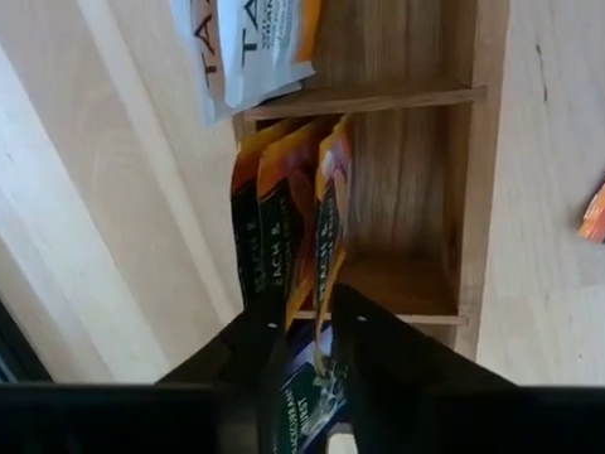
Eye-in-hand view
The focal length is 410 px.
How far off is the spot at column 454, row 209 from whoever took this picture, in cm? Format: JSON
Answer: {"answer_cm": 14.9}
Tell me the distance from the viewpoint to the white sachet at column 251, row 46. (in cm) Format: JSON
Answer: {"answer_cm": 9.3}
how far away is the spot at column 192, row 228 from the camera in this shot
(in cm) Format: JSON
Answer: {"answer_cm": 20.4}
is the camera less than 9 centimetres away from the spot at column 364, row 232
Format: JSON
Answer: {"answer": false}
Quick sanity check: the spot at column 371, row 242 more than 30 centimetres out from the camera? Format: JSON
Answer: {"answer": false}
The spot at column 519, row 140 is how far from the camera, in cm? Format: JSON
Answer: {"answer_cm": 16.4}
